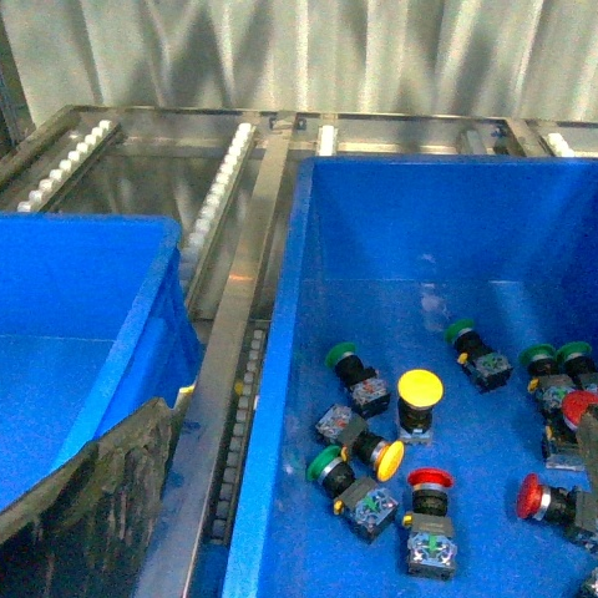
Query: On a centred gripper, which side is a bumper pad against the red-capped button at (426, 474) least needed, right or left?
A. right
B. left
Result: B. left
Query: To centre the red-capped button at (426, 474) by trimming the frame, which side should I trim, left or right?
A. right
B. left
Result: B. left
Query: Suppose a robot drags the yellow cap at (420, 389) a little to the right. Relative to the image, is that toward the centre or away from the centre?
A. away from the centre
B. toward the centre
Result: A. away from the centre
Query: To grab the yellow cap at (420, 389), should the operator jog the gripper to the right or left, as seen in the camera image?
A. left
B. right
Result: B. right
